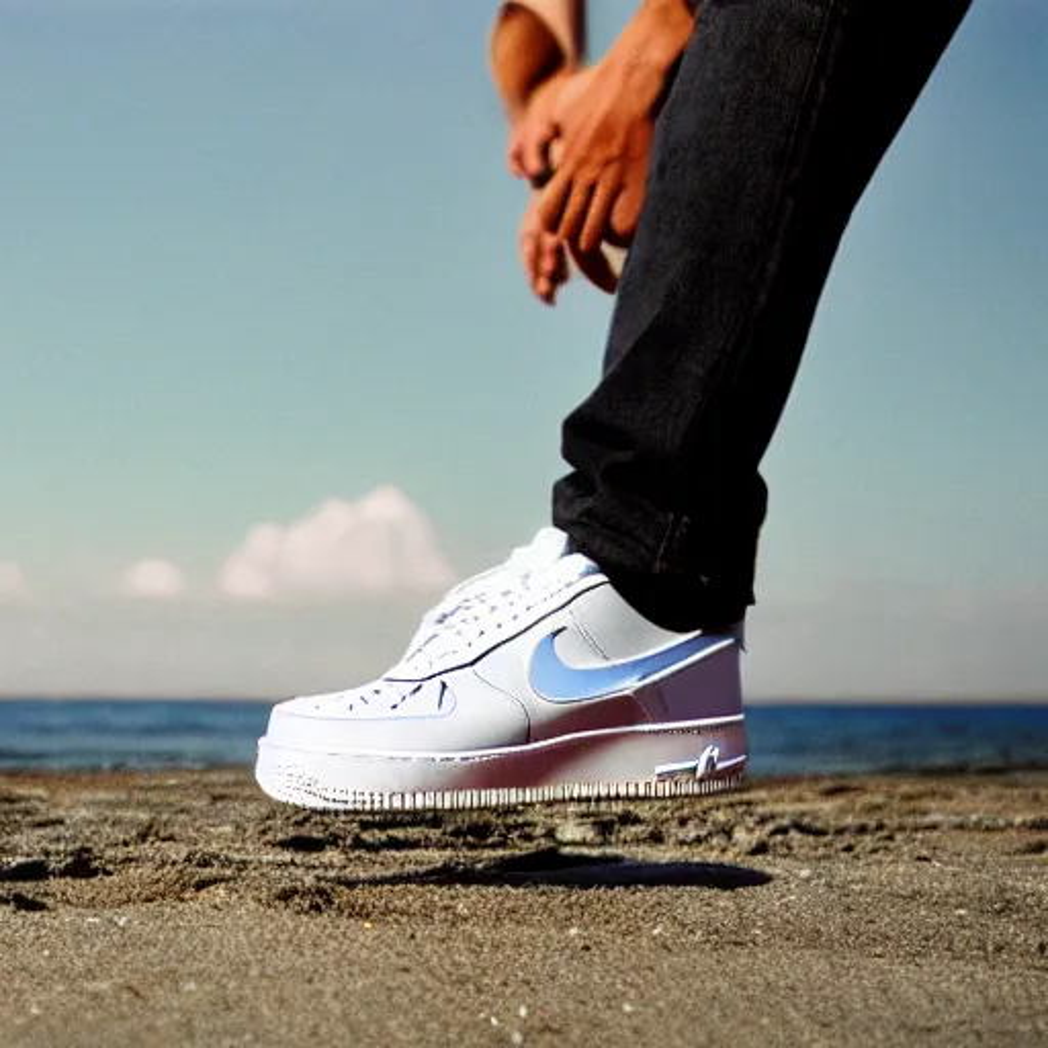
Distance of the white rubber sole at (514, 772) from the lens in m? 1.246 m
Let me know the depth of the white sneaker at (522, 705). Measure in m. 1.247 m
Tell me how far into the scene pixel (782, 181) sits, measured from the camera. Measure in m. 1.144 m
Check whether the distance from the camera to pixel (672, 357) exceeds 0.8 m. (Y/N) Y
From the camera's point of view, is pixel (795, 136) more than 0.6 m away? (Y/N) Y
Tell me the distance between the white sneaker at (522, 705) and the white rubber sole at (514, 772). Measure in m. 0.041 m
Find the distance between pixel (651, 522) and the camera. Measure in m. 1.186 m
